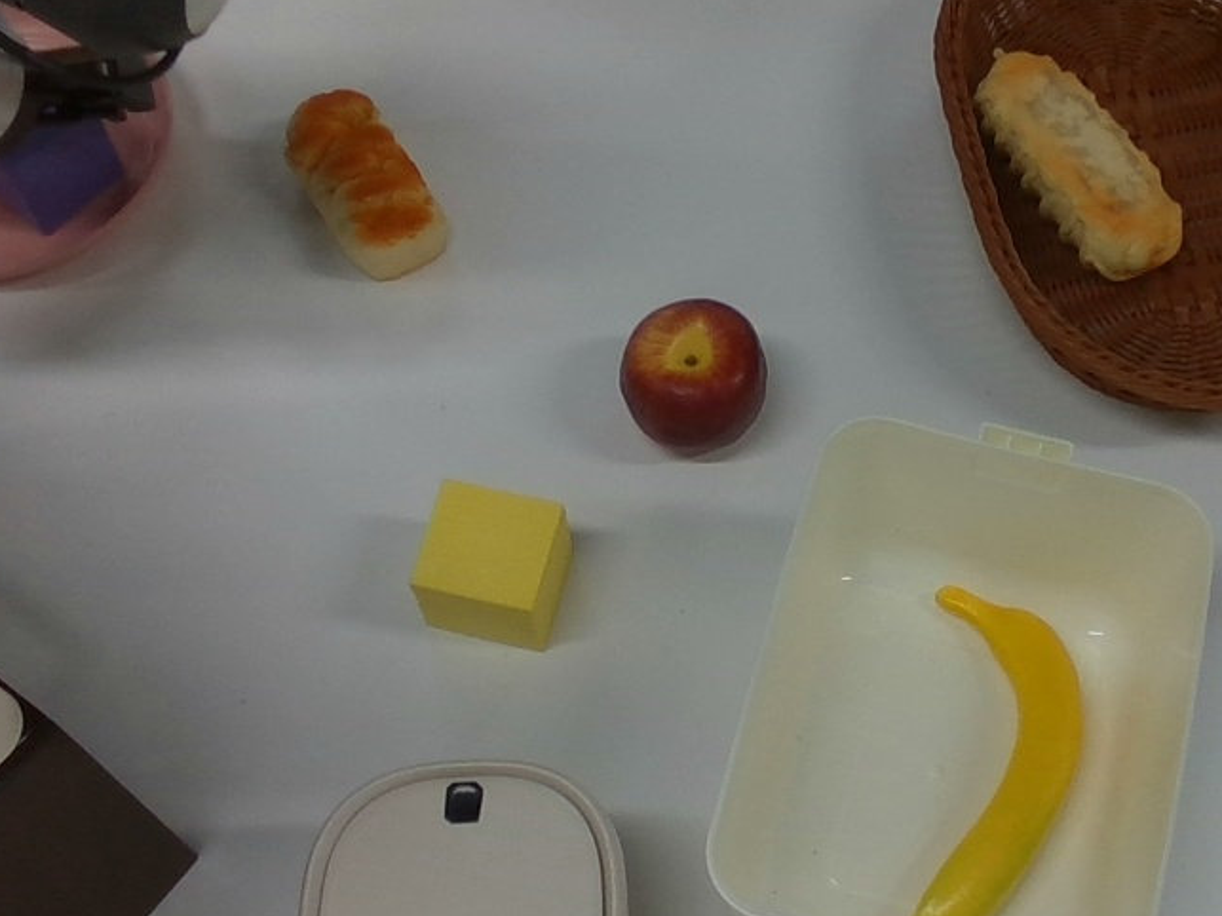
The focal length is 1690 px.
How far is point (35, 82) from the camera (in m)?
0.818
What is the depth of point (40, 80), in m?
0.827
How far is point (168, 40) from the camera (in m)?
0.687
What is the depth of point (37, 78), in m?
0.818
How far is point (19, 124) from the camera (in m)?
0.810
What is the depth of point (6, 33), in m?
0.761
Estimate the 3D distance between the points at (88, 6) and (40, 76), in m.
0.189
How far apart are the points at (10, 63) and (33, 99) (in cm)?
6.3
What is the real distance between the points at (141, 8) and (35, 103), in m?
0.194
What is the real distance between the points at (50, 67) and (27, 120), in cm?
4.3
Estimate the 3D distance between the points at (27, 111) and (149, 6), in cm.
18.7
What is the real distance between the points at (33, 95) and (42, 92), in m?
0.016
